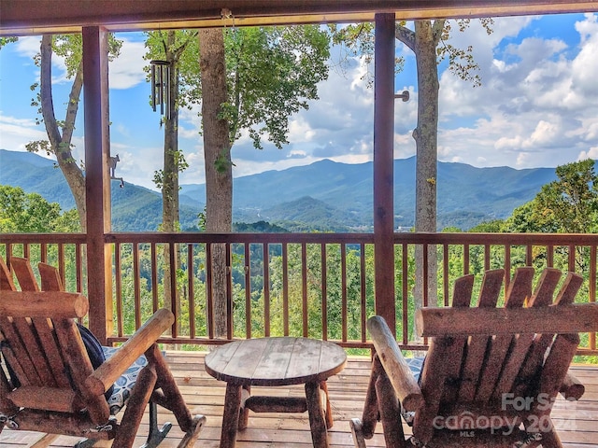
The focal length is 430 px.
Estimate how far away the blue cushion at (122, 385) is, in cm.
185.4
